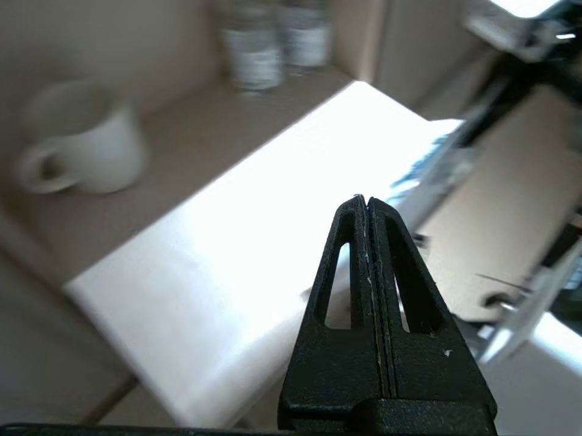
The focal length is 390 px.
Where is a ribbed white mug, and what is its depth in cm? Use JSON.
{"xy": [85, 149], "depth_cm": 41.1}
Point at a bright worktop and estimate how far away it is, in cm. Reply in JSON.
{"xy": [198, 260], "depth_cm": 42.2}
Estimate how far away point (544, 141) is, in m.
1.602
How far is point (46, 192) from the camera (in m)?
0.452
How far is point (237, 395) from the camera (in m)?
0.365
